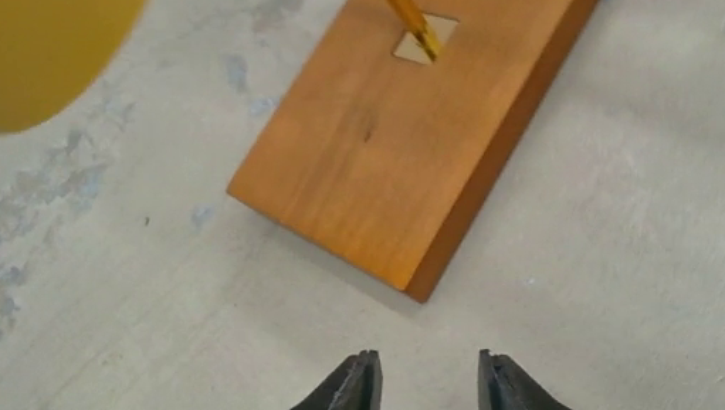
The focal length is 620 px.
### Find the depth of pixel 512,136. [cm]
25.2 cm.

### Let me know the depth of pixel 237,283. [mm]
309 mm.

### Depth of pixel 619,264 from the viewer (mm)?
213 mm.

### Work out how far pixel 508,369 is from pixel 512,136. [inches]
5.9 in.

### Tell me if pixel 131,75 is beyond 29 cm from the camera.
Yes.

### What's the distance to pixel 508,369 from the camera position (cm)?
12.0 cm.

